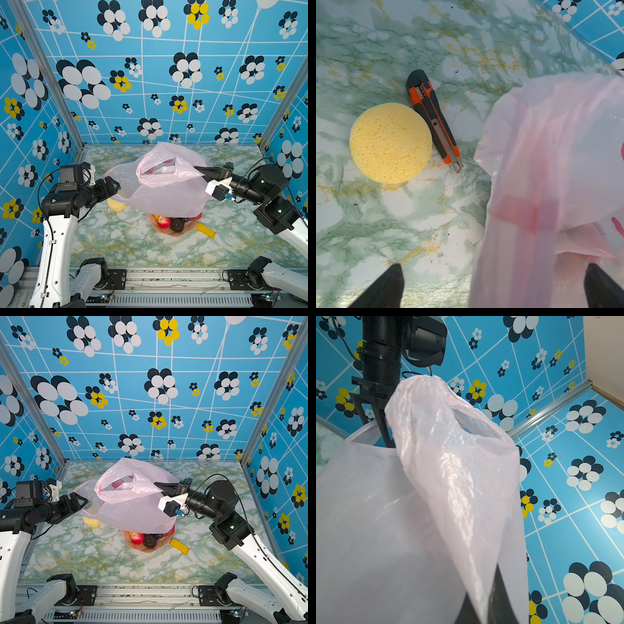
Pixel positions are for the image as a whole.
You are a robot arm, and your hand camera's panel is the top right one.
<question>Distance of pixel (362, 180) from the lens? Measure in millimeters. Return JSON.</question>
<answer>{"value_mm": 307}</answer>
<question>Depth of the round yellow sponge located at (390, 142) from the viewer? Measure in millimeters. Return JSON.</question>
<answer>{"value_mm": 293}</answer>
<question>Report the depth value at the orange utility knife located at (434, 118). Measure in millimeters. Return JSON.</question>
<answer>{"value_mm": 346}</answer>
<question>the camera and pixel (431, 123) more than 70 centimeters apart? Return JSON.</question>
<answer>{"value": false}</answer>
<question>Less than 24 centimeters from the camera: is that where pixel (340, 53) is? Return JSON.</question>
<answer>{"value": false}</answer>
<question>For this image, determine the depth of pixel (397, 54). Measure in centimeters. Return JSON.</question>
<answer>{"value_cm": 34.2}</answer>
